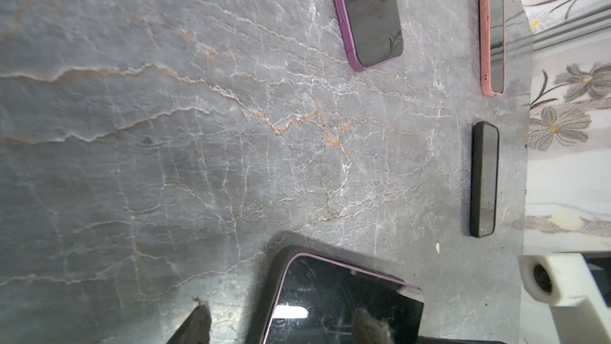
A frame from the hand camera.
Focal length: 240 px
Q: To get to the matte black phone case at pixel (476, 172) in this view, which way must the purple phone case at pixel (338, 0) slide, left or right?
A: Right.
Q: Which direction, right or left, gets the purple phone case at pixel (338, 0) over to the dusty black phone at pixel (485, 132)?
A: Right.
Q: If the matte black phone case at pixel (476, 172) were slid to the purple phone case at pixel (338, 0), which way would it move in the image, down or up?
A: Up.
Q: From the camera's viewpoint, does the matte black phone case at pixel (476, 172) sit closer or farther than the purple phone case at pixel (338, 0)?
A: Farther.
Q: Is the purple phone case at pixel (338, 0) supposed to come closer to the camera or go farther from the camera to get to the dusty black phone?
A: Farther.
